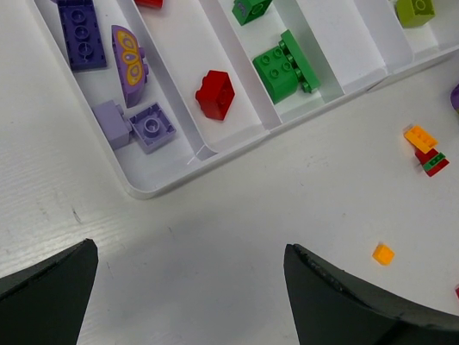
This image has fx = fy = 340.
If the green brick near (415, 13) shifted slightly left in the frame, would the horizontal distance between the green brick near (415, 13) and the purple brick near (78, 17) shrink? Yes.
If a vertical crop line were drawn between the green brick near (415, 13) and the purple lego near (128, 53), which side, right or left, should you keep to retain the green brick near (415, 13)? Right.
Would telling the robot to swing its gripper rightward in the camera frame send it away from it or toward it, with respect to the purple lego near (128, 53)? Away from it.
